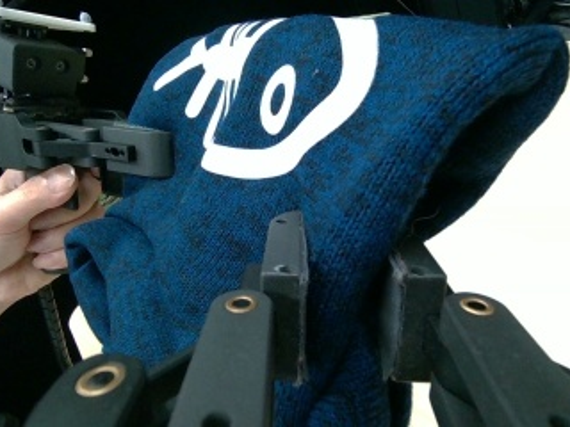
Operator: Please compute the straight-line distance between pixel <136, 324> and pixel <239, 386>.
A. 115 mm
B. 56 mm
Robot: A
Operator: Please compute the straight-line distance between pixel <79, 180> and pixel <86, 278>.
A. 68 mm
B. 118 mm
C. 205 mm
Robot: A
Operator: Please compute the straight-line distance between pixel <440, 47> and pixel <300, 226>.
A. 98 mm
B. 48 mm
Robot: B
